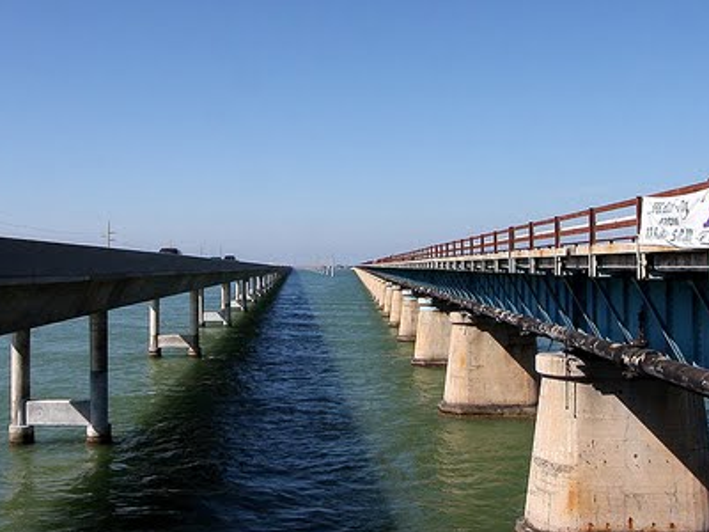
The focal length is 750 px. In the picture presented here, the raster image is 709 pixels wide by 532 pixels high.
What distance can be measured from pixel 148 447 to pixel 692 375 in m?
18.2

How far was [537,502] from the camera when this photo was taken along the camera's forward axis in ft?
55.3

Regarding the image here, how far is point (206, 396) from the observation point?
35.2 metres

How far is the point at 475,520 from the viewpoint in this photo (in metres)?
18.8

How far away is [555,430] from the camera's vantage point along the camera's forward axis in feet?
54.5

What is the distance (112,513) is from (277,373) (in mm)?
25804

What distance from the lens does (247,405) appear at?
33.7 m

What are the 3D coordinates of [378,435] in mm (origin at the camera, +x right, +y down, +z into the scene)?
(760, 6404, 28301)

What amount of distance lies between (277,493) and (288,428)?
861cm

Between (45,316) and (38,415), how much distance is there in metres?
9.36

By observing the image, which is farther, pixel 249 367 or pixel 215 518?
pixel 249 367

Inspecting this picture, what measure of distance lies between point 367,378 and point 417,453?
1738 centimetres

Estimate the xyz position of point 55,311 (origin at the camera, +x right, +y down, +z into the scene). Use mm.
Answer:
(-7107, 1087, 17097)

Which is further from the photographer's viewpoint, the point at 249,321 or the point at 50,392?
the point at 249,321

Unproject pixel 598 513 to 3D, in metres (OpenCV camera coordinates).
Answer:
(5.04, 5.23, 16.23)

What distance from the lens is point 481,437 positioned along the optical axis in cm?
2792

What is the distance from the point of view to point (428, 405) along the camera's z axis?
34.2 m

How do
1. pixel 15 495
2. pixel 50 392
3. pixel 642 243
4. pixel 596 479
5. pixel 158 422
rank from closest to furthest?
pixel 642 243
pixel 596 479
pixel 15 495
pixel 158 422
pixel 50 392

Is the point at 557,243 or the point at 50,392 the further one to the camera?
the point at 50,392

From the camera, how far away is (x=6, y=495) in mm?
19228

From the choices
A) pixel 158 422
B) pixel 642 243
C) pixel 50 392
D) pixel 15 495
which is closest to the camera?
pixel 642 243

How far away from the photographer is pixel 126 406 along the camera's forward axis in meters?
32.1

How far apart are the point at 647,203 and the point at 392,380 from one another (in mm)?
29603
